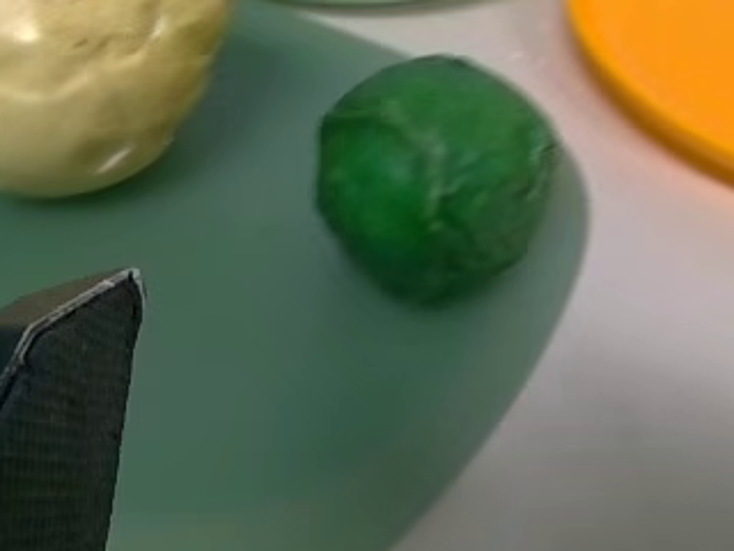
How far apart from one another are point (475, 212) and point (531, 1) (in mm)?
155

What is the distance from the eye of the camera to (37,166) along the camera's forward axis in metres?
0.220

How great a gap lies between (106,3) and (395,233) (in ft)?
0.285

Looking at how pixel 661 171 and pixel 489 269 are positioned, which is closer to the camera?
pixel 489 269

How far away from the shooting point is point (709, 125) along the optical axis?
0.885 feet

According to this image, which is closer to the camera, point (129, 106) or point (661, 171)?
point (129, 106)

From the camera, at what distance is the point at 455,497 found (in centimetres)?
19.3

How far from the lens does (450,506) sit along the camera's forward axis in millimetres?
192

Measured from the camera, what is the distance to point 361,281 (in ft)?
0.757

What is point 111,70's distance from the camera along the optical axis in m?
0.212

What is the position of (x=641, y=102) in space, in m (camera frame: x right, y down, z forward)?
(0.080, -0.051, 0.261)

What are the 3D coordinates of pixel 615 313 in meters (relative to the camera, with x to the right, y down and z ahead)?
(0.062, 0.009, 0.226)

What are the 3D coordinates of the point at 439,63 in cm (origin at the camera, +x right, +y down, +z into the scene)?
(1.7, -5.0, 21.0)

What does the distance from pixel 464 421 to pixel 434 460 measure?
1.2 cm

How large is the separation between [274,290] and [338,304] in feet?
0.056

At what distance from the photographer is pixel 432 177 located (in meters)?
0.195

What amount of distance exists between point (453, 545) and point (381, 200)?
7.4cm

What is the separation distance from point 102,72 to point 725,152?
166mm

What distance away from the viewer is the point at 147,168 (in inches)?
10.20

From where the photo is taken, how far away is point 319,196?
0.696 ft
